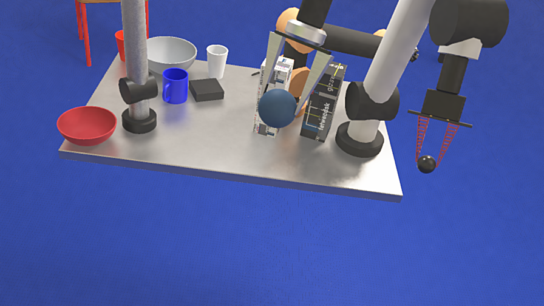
Which is farther away in this picture, the ball at 426,164 or the mug at 175,88?
From the camera's viewpoint, the farther of the ball at 426,164 and the mug at 175,88 is the mug.
Can you measure the mug at 175,88 to the ball at 426,164?
The ball at 426,164 lies at a distance from the mug at 175,88 of about 2.4 ft.
Let me know the depth of the box at 206,90.
The box at 206,90 appears at a camera distance of 4.8 ft.
How far does the point at 428,256 lie from the point of view of this shot?
The distance from the camera to the point at 428,256 comes out to 7.7 ft.
